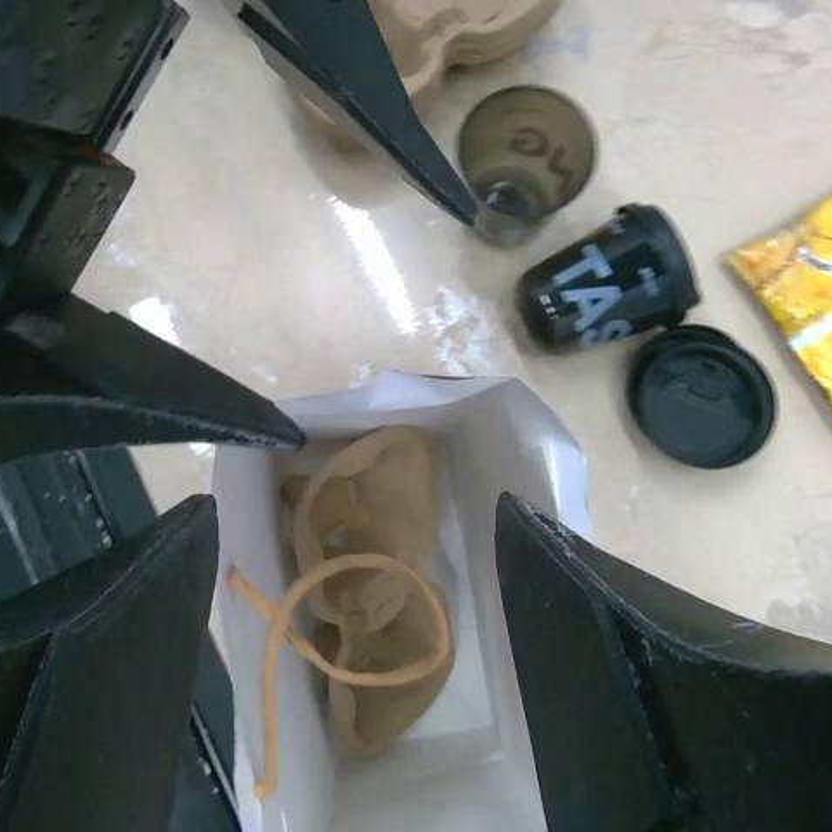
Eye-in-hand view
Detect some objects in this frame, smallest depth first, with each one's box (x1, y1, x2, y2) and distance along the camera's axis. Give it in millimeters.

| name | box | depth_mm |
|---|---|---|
| black round lid | [617, 203, 700, 315] | 427 |
| black cup | [517, 205, 700, 350] | 434 |
| black round lid | [627, 328, 775, 470] | 476 |

